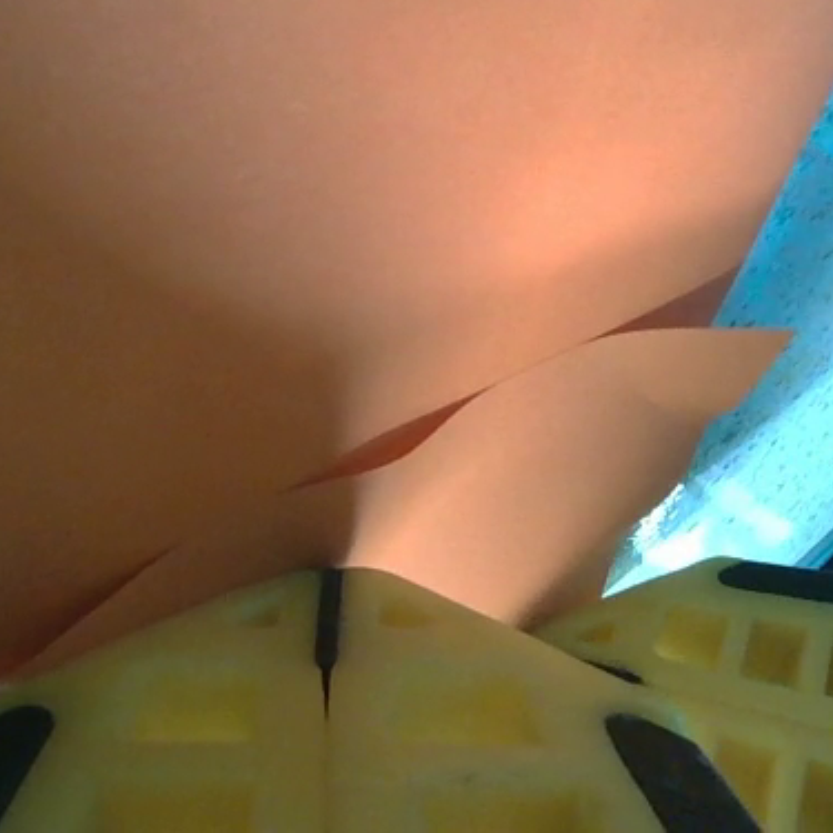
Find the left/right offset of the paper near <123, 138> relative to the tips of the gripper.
Left 0.012 m
